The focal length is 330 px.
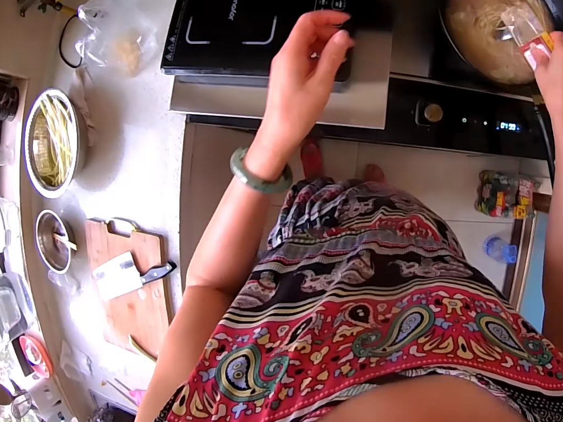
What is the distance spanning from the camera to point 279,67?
0.288 m

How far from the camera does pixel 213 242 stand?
365 mm

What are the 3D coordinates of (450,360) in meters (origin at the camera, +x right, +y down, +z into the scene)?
(0.105, 0.108, 0.191)

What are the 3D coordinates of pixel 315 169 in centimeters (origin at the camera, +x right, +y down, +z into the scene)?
(14.8, -18.1, 144.8)

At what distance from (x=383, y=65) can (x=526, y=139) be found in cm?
44.9

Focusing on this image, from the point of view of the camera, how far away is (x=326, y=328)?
247 mm

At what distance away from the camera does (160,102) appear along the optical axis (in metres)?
0.715

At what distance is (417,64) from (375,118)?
211 millimetres

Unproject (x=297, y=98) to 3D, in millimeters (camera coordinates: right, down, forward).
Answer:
(12, -99, 285)

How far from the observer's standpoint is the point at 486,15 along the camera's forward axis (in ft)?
1.576

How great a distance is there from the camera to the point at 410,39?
619 millimetres

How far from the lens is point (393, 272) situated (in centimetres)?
32.7

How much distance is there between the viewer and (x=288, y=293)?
0.301 metres

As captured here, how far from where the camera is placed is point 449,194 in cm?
159.9
